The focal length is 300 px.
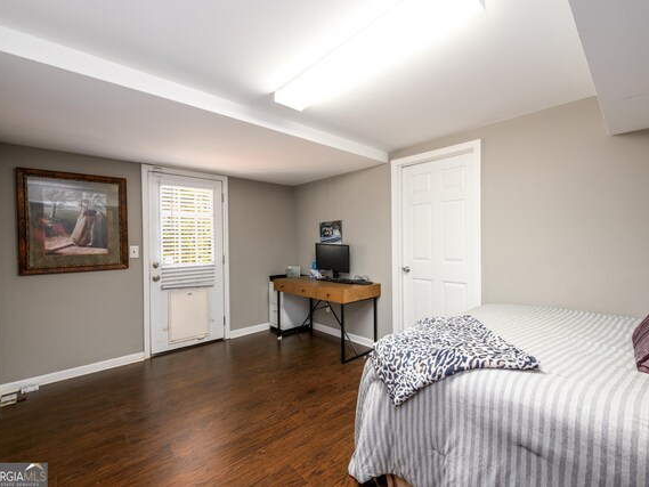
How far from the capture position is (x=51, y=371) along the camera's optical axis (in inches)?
117

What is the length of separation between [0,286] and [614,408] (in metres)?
4.18

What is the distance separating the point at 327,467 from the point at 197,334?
8.80 feet

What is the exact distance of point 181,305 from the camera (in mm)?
3758

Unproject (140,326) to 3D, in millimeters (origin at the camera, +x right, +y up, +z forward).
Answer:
(-2036, -929, 3468)

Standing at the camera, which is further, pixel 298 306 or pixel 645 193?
pixel 298 306

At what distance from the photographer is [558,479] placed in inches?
38.5

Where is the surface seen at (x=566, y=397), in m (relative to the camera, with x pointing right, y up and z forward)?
(0.86, -0.55, 1.02)

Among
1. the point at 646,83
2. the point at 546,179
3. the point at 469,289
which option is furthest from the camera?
the point at 469,289

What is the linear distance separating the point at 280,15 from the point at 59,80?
129 centimetres

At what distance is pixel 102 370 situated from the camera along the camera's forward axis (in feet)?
10.5

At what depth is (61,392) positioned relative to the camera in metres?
2.74

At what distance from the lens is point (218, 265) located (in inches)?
160

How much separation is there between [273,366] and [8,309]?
93.5 inches

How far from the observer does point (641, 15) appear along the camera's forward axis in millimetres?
966

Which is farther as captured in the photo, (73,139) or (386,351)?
(73,139)

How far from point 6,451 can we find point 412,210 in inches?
142

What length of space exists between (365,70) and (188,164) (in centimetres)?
253

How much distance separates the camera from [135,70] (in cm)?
182

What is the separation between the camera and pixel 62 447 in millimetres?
1974

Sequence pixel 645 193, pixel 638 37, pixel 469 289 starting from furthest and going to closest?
pixel 469 289 > pixel 645 193 > pixel 638 37

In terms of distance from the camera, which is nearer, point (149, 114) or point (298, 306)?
point (149, 114)

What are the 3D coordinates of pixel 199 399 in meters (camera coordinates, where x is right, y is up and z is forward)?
(-1.01, -1.27, 2.51)
